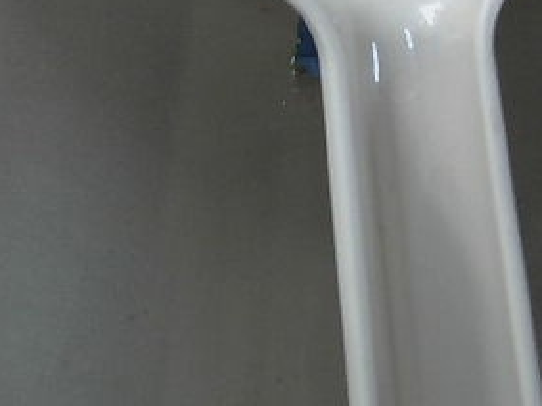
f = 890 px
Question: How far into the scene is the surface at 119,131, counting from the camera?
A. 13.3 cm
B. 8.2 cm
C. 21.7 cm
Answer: C

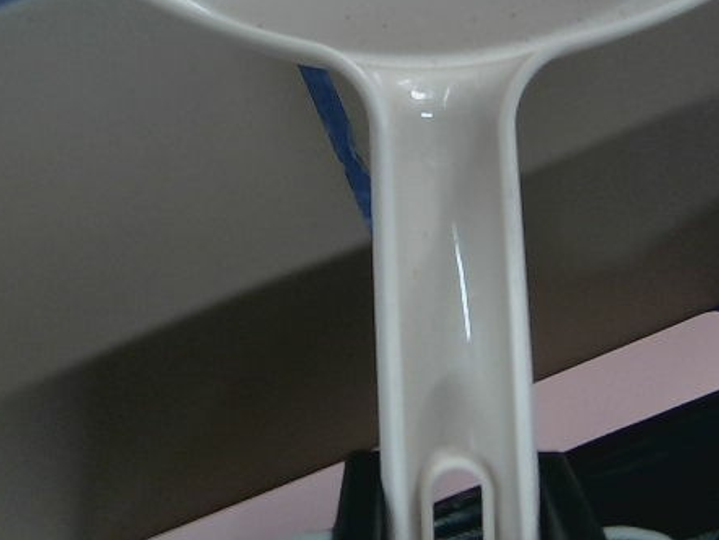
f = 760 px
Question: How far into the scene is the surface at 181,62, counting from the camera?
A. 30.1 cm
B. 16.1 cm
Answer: A

